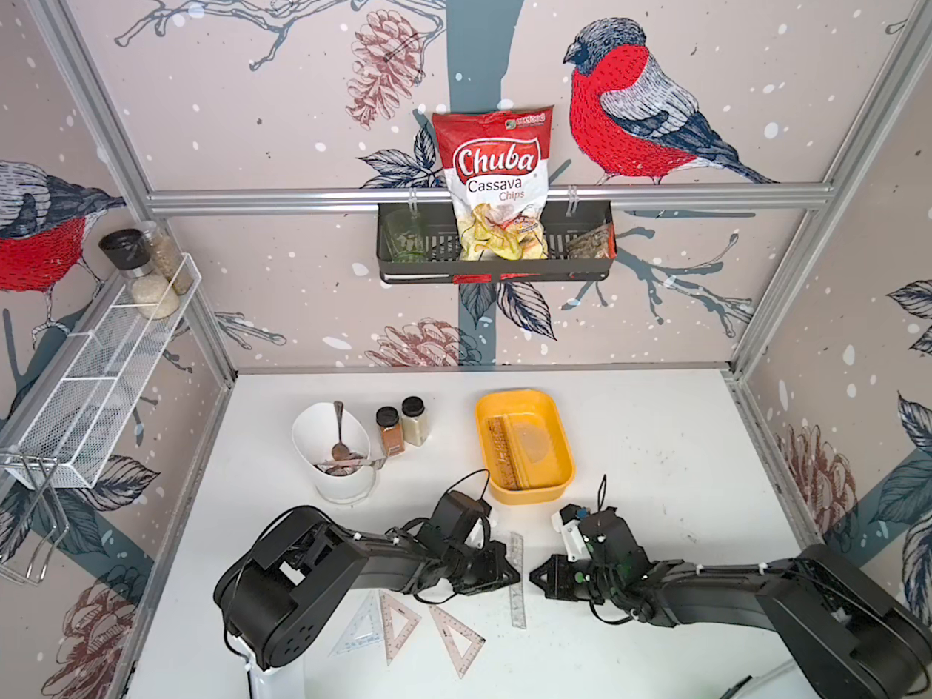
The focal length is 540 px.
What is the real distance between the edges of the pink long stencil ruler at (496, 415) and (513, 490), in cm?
17.5
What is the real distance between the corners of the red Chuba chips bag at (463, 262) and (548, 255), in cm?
14.3
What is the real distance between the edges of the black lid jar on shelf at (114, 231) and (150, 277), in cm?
8.4
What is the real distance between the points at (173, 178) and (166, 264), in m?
0.190
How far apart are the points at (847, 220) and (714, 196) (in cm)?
23.4
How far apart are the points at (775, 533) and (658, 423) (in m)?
0.295
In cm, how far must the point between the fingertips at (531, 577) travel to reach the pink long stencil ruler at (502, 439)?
29.4
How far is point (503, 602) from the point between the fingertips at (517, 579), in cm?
4.5
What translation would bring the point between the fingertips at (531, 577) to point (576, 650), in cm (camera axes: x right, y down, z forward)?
6.2, 9.5, -6.2
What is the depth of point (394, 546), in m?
0.658
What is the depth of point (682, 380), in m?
1.213
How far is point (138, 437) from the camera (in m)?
0.961
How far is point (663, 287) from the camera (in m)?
1.147
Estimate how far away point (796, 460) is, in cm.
108.7
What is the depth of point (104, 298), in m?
0.842
